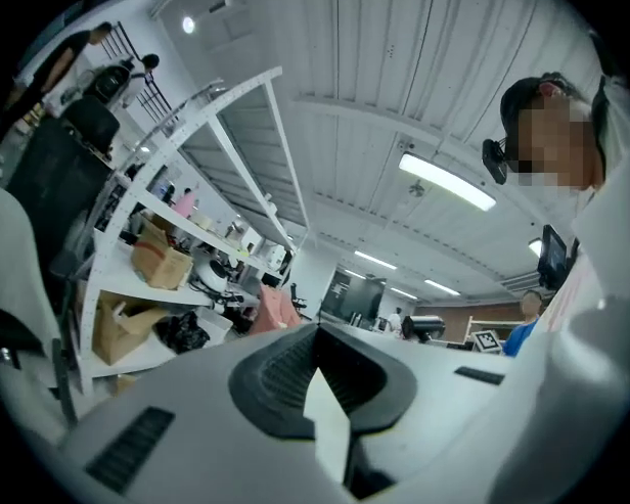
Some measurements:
> In this picture, how far from the camera is the spot at pixel column 315, row 166?
a) 2.46 m
b) 1.15 m
a)
> Where along the depth axis is the spot at pixel column 308, row 155, counting from the camera?
a) 1.17 m
b) 2.29 m
b)
> How far away from the viewer does the spot at pixel column 383, row 226 sit?
a) 1.78 m
b) 2.86 m
c) 1.10 m
d) 4.61 m
b)
> What depth would a depth sensor at the camera report for the spot at pixel column 363, row 117?
a) 1.20 m
b) 0.67 m
c) 2.14 m
a)
> Estimate how far from the lens the spot at pixel column 205, row 276 is.
a) 0.93 m
b) 1.57 m
c) 4.44 m
d) 2.64 m
a)
> does the spot at pixel column 210, row 282 sit further than 0.6 m away from the lens
a) Yes
b) No
a)
> What's the camera's distance to the spot at pixel column 211, row 212?
a) 8.52 m
b) 3.92 m
b)
> Taking depth into account, what's the distance between the spot at pixel column 205, row 276 and the spot at pixel column 308, row 155?
a) 4.03 m
b) 2.33 m
b)
